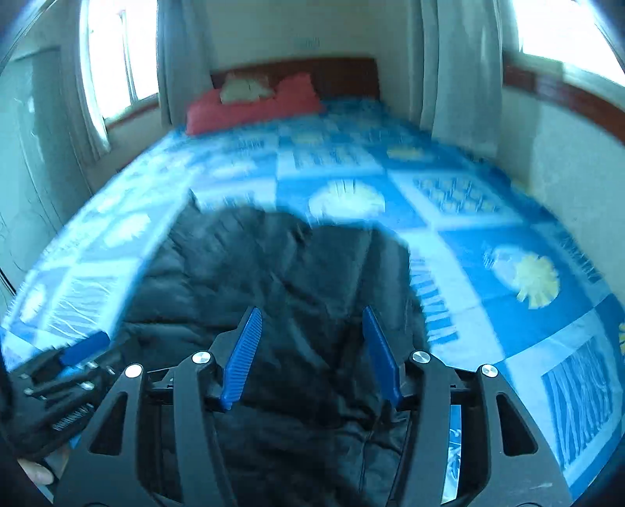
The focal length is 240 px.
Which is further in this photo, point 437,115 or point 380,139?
point 380,139

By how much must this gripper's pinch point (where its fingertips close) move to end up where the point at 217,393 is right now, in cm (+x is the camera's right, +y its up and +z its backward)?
(-3.0, -0.6, 7.0)

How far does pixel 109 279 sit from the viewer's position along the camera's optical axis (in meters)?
0.316

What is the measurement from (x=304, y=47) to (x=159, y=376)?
74.21 inches

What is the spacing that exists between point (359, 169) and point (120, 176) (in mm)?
1077

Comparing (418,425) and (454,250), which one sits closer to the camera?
(418,425)

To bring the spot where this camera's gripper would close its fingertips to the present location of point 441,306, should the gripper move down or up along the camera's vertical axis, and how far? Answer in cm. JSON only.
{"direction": "down", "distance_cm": 2.5}

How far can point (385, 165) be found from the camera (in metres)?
0.548

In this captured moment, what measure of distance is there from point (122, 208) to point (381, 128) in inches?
37.99

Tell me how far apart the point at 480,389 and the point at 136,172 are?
1.165 meters

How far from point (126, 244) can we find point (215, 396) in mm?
490

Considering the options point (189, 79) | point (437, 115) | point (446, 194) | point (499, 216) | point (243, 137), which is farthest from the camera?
point (189, 79)

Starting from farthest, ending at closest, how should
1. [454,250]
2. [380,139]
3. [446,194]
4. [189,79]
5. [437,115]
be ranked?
1. [189,79]
2. [380,139]
3. [437,115]
4. [446,194]
5. [454,250]

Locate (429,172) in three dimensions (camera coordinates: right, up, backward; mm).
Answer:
(276, 187, -504)

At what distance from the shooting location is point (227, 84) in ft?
3.770

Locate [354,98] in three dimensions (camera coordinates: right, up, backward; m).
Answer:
(0.290, 1.067, -1.416)

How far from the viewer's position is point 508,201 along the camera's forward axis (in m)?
0.393

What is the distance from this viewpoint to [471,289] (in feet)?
0.824

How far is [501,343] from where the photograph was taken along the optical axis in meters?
0.189

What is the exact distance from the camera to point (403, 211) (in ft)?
1.278

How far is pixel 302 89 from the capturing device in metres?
1.220

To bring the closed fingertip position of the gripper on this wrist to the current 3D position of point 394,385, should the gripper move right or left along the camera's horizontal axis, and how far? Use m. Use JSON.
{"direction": "right", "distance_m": 0.024}

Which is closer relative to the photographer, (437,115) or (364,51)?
(437,115)

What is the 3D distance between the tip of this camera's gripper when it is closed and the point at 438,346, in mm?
158

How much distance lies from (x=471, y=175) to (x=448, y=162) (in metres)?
0.087

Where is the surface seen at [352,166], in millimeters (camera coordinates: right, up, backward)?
(95, 205, -548)

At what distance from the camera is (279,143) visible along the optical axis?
0.758 metres
